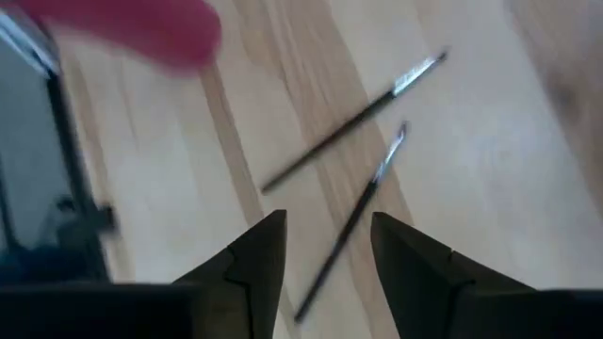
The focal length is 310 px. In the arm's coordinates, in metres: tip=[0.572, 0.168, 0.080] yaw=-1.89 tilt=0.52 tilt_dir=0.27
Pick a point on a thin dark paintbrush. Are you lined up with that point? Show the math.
Thin dark paintbrush: pixel (373, 184)
Spot straight below the gripper: (361, 210)
Error right in the image ≈ 0.008 m
Error up in the image ≈ 0.015 m
Image right, in the arm's axes = (cos(yaw), sin(yaw)) = (cos(-1.89), sin(-1.89)) = (-0.314, -0.949)
Image up, in the arm's axes = (-sin(yaw), cos(yaw)) = (0.949, -0.314)
Move = error right · image right + error up · image up = 0.008 · (-0.314, -0.949) + 0.015 · (0.949, -0.314) = (0.012, -0.012) m
New position = tip + move = (0.572, 0.168) + (0.012, -0.012) = (0.584, 0.156) m
Distance to move = √(0.012² + (-0.012)²) = 0.017 m
Lined up (within 0.02 m)? 0.017 < 0.02, so yes
